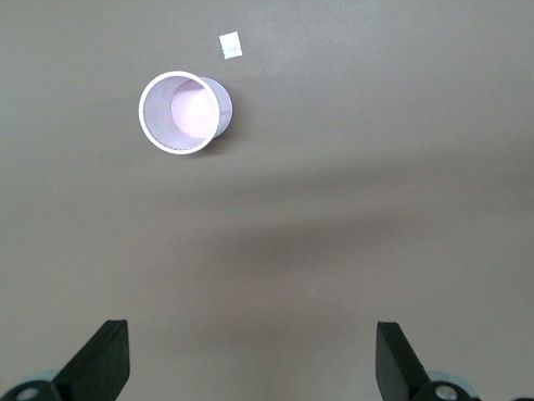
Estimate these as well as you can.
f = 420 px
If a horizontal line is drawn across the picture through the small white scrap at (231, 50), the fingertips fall below it.
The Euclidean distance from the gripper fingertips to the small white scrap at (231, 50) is 17.2 inches.
